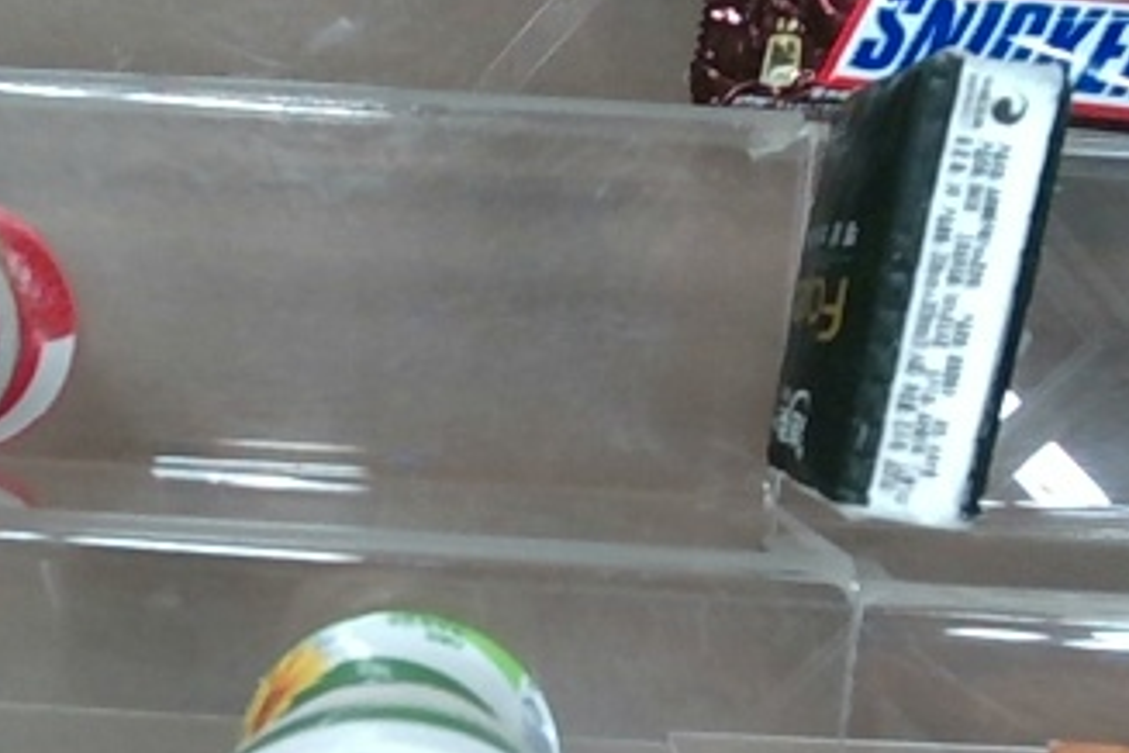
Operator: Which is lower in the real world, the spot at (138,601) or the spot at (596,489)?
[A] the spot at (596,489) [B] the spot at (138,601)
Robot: A
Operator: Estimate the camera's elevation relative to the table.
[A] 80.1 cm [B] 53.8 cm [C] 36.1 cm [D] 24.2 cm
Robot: C
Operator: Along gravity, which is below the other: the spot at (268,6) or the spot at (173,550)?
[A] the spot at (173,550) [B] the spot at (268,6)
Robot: B
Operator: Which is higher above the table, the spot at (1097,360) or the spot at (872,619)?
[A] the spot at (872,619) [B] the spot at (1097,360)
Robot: A
